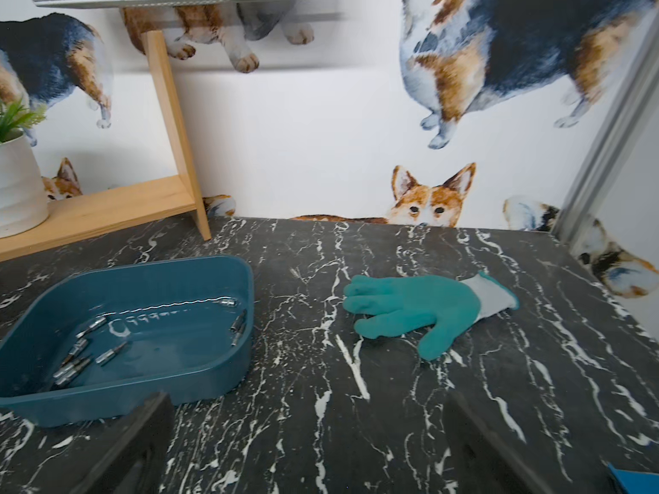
Would the gripper have to move left or right to meet the teal rubber-coated work glove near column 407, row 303?
Right.

In this picture, how far from the camera is the teal rubber-coated work glove? Round it. Spell it out.
Thirty-seven centimetres.

